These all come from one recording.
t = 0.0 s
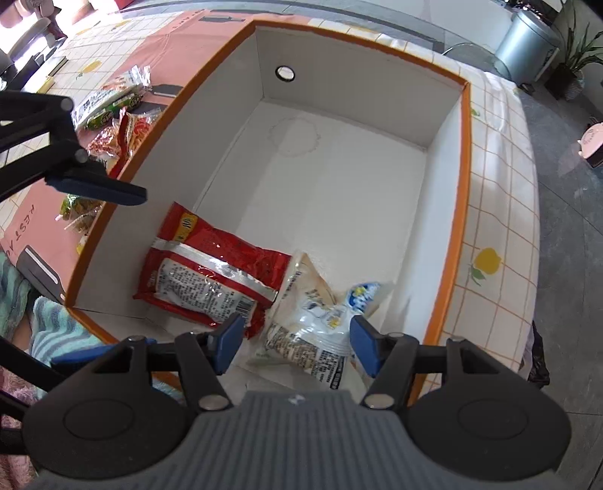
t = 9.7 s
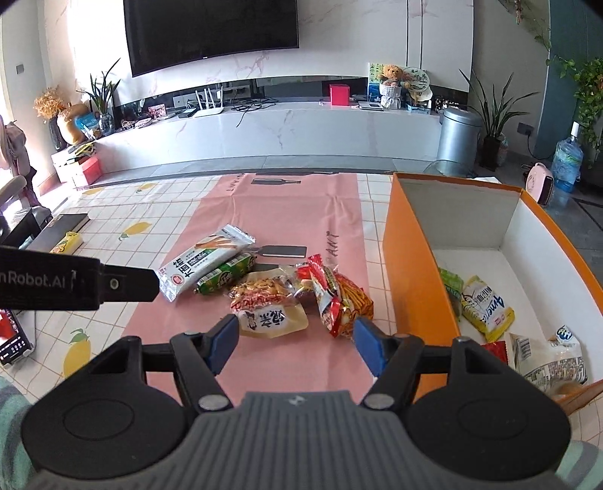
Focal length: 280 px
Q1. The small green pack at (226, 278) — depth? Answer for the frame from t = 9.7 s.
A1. 339 mm

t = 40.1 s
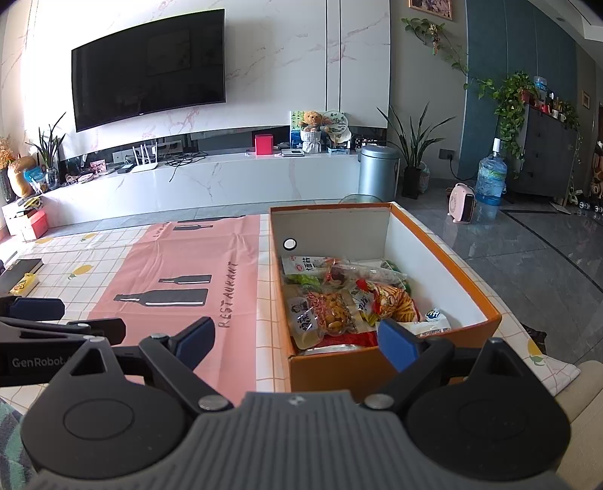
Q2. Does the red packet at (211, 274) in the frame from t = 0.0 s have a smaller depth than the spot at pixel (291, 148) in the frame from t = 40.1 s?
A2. yep

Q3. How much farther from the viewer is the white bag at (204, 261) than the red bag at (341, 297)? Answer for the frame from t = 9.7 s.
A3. 97 mm

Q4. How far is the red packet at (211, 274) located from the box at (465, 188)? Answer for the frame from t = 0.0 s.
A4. 197 mm

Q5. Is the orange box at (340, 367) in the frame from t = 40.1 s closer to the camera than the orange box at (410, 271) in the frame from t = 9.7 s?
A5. yep

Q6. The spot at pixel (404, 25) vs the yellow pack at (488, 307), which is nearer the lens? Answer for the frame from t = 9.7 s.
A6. the yellow pack at (488, 307)

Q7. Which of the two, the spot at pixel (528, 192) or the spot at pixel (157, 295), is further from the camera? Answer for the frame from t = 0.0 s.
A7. the spot at pixel (528, 192)

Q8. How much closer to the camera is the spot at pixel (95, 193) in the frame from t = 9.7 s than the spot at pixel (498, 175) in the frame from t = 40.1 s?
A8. 1198 mm

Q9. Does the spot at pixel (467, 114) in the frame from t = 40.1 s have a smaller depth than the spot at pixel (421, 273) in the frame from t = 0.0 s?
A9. nope

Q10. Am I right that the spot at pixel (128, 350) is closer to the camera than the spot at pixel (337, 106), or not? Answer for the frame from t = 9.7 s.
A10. yep

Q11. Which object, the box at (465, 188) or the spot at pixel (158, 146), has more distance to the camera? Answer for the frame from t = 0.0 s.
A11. the spot at pixel (158, 146)

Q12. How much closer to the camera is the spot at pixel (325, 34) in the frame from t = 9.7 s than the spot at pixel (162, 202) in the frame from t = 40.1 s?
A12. 388 mm

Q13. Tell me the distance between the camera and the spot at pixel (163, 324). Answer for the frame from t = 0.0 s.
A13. 242 mm

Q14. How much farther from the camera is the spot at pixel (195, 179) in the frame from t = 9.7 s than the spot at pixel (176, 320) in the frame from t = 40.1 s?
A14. 221 mm

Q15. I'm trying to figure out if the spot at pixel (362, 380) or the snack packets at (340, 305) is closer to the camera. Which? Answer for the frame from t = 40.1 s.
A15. the spot at pixel (362, 380)

